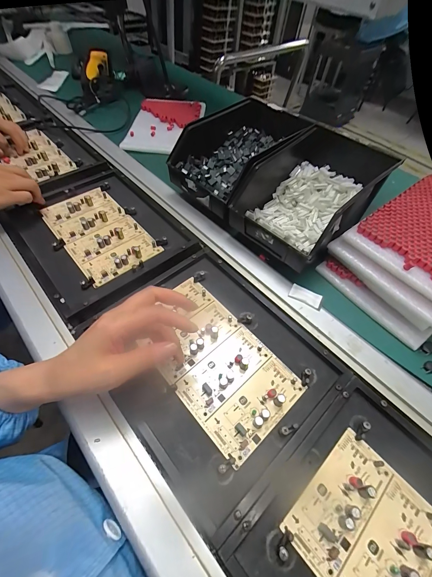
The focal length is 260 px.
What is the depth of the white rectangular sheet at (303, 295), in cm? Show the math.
Endpoints: (290, 289), (320, 304)
Physical size ≈ 5.0 cm
Size in the image = √((320 − 290)² + (304 − 289)²) = 34 px
Distance = focal length × physical size ÷ size in the image = 260 × 5.0 ÷ 34 = 38.2 cm
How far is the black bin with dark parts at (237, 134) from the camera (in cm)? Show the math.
Endpoints: (180, 188), (270, 105)
Physical size ≈ 23.6 cm
Size in the image = √((270 − 180)² + (188 − 105)²) = 122 px
Distance = focal length × physical size ÷ size in the image = 260 × 23.6 ÷ 122 = 50.3 cm
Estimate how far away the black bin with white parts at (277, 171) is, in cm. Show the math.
Endpoints: (348, 137), (263, 250)
Physical size ≈ 23.8 cm
Size in the image = √((348 − 263)² + (250 − 137)²) = 141 px
Distance = focal length × physical size ÷ size in the image = 260 × 23.8 ÷ 141 = 43.9 cm
